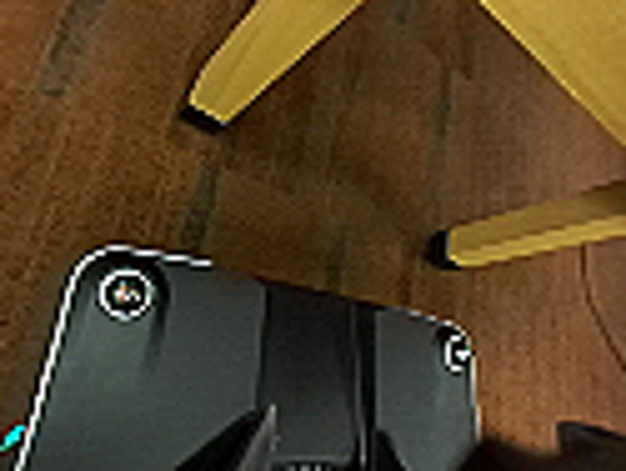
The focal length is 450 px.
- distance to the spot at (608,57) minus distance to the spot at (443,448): -39.3 cm
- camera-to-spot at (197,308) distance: 54.7 cm
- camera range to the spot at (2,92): 74.6 cm
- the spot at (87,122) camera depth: 79.9 cm
